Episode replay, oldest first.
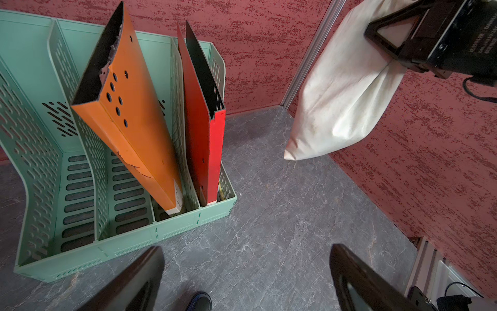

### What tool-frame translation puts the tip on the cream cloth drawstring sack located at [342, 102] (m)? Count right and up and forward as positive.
(0.136, 0.037, 0.190)

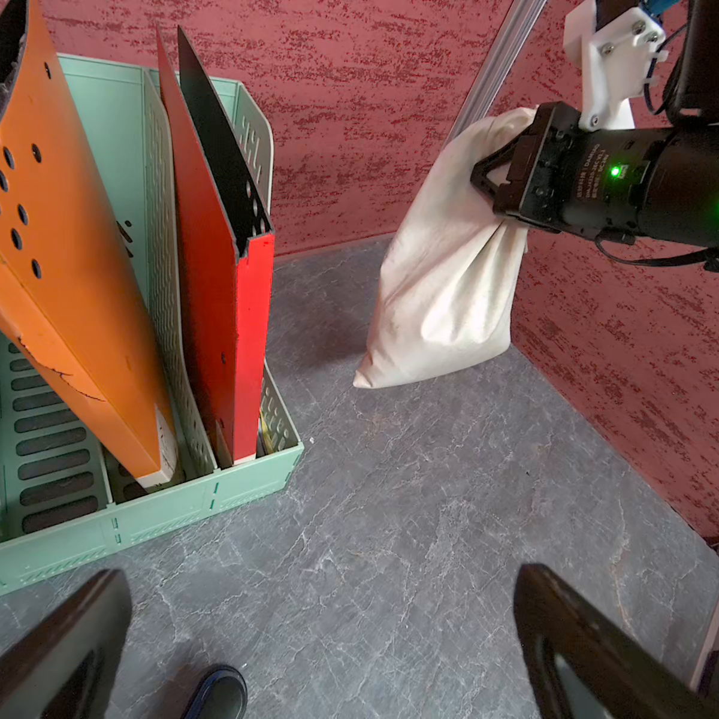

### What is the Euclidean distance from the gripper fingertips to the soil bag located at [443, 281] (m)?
0.287

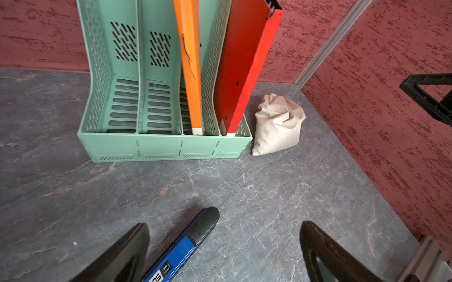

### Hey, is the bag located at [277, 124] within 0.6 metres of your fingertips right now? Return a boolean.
True

